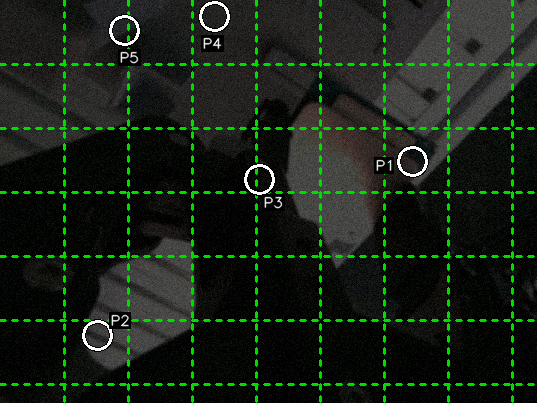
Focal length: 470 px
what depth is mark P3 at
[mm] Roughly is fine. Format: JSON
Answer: {"result_mm": 107}
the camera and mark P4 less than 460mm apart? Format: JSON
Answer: {"result": true}
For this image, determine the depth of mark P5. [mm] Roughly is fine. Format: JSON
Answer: {"result_mm": 241}
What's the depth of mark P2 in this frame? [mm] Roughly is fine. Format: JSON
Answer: {"result_mm": 458}
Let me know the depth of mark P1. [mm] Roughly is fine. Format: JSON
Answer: {"result_mm": 144}
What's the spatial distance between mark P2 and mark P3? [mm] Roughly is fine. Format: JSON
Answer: {"result_mm": 406}
